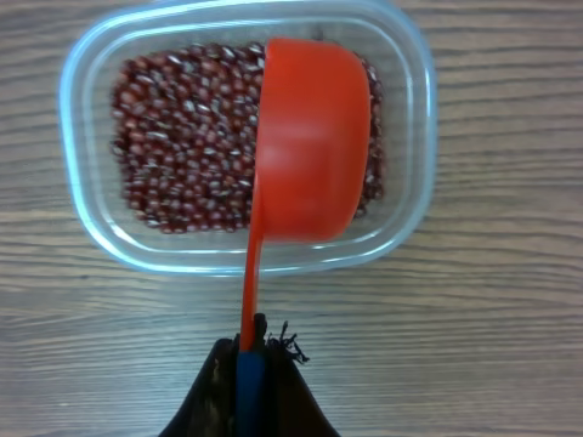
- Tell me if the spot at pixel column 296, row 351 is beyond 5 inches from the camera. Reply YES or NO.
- YES
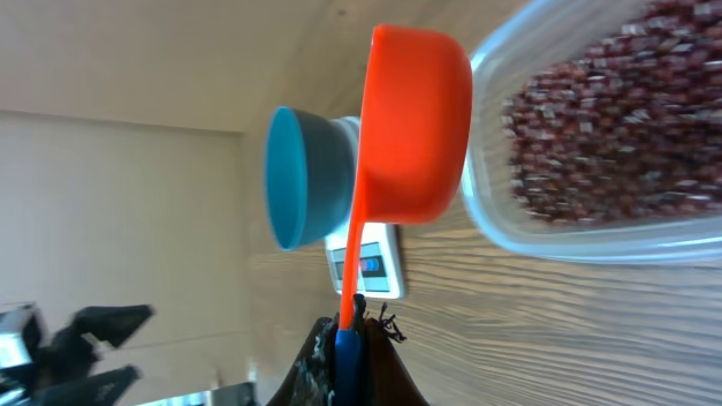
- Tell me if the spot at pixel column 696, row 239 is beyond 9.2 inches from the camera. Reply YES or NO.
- NO
